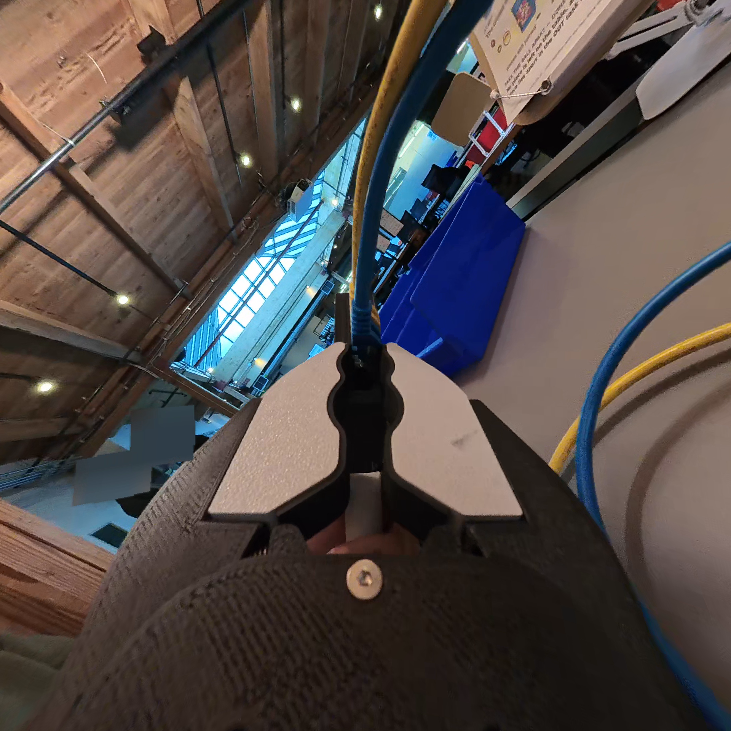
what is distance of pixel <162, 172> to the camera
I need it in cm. 342.7 cm or so.
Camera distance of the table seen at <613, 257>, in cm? The camera is 23.7 cm from the table seen at <613, 257>.
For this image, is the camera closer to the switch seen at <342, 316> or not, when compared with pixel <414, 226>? Yep.
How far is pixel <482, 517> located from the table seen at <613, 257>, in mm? Straight line: 267 mm.
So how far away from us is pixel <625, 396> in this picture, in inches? Maybe 6.3 in.
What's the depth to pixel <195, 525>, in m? 0.061 m.
